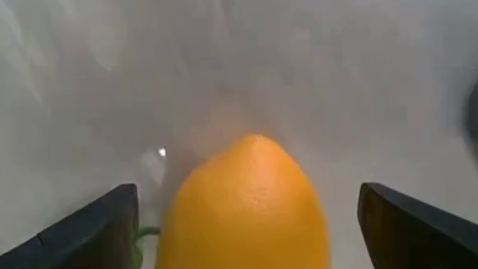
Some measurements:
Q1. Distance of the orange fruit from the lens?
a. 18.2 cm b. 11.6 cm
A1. b. 11.6 cm

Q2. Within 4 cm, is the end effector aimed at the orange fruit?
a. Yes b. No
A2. a. Yes

